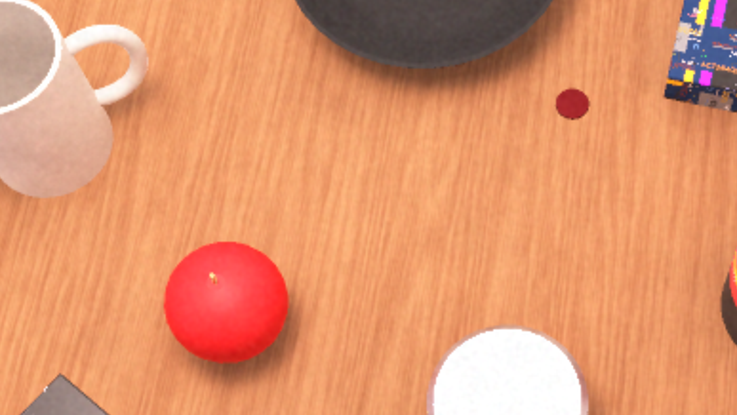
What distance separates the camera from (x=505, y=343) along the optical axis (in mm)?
755

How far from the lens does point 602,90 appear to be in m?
0.850

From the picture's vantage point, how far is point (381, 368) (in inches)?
31.22

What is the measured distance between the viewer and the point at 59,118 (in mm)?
794

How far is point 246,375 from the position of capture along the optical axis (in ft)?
2.622

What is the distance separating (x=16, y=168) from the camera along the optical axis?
82.1cm
